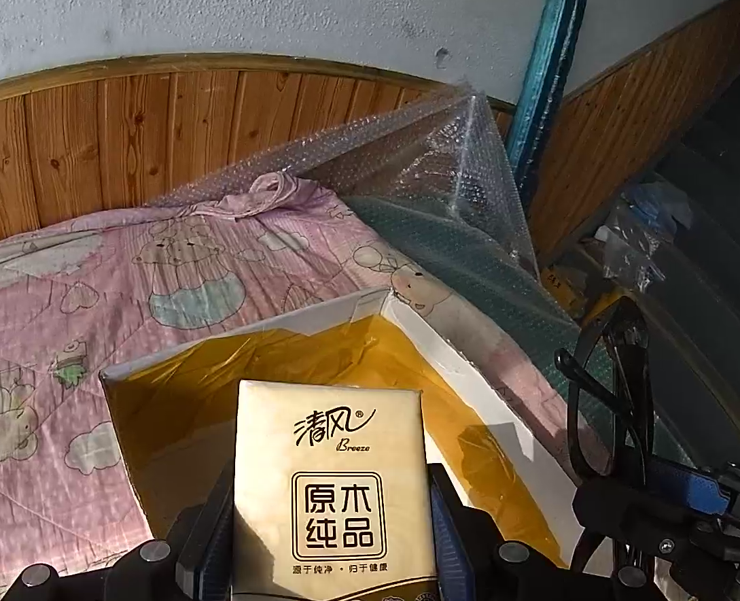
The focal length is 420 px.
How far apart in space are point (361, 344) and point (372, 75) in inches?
17.70

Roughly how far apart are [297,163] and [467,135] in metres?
0.320

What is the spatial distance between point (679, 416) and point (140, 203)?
156.8 centimetres

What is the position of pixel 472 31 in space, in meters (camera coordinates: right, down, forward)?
(0.187, -0.479, 0.613)

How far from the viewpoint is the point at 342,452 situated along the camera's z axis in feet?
0.333

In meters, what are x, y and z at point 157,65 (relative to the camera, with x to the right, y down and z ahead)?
(-0.241, -0.293, 0.397)

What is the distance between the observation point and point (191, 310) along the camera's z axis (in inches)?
16.21

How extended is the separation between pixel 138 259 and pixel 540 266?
1.233 meters

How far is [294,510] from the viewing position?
9.0 cm

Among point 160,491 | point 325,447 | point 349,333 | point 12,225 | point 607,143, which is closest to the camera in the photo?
point 325,447

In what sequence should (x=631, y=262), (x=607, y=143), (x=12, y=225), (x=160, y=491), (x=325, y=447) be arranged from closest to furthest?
(x=325, y=447)
(x=160, y=491)
(x=12, y=225)
(x=607, y=143)
(x=631, y=262)

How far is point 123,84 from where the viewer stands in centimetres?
38.7

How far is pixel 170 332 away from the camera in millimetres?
380

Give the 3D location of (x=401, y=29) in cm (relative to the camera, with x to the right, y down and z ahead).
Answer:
(5.8, -42.4, 55.2)

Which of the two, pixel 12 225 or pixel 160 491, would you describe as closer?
pixel 160 491

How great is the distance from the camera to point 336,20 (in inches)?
19.35

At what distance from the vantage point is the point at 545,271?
1.299 metres

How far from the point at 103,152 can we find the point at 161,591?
20.84 inches

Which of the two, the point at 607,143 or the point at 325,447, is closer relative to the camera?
the point at 325,447

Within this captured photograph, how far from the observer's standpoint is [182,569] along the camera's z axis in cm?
6.2

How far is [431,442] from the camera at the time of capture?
12.97 inches

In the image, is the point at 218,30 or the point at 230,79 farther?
the point at 230,79

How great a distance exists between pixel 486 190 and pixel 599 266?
81.2 centimetres
